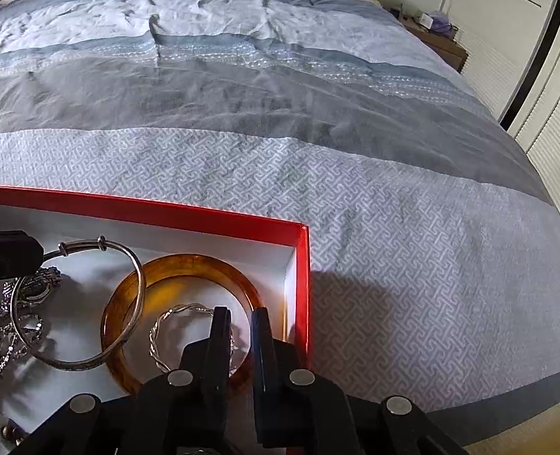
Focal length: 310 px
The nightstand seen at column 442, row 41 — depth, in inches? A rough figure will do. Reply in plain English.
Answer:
The depth of the nightstand seen at column 442, row 41 is 45 in.
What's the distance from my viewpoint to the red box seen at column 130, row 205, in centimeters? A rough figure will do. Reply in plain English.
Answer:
The camera is separated from the red box seen at column 130, row 205 by 13 cm.
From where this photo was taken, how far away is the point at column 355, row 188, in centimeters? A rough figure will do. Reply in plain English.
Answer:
From the viewpoint of this photo, the point at column 355, row 188 is 21 cm away.
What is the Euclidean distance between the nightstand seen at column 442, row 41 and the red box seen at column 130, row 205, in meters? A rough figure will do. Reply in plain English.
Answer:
The 3D distance between the nightstand seen at column 442, row 41 and the red box seen at column 130, row 205 comes to 1.58 m.
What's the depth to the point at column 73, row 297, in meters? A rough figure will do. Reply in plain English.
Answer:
The range from the camera to the point at column 73, row 297 is 0.13 m.
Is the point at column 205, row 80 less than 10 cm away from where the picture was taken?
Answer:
Nope
